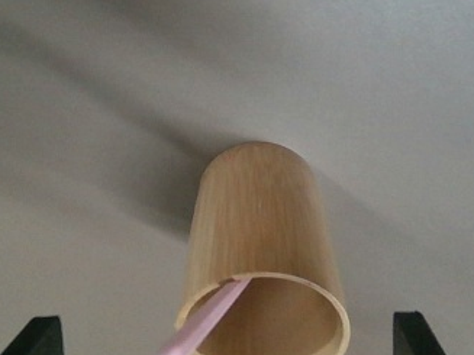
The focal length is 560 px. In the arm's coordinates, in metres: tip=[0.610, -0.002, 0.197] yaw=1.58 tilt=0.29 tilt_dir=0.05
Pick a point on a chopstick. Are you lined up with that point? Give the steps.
Chopstick: at (202, 325)
Where the gripper would land: (241, 89)
Gap right in the image ~ -0.011 m
Gap up in the image ~ -0.023 m
Image right, in the arm's axes = (cos(yaw), sin(yaw)) = (cos(1.58), sin(1.58)) = (-0.009, 1.000)
Image up, in the arm's axes = (-sin(yaw), cos(yaw)) = (-1.000, -0.009)
Move = gap right * image right + gap up * image up = -0.011 * (-0.009, 1.000) + (-0.023) * (-1.000, -0.009) = (0.023, -0.011) m
Goal = tip + move = (0.610, -0.002) + (0.023, -0.011) = (0.633, -0.013) m
Distance to move = sqrt(0.023**2 + (-0.011)**2) = 0.025 m
Lined up (within 0.02 m)? 0.025 >= 0.02, so no
